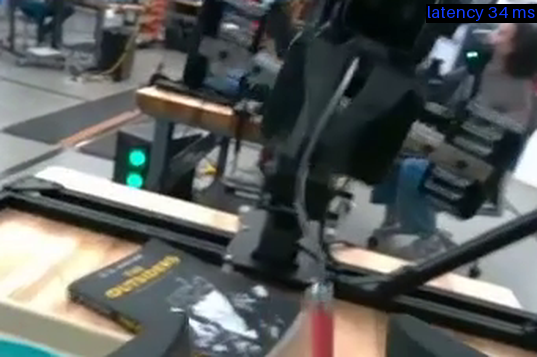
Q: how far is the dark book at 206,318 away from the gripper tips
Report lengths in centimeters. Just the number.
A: 41.5
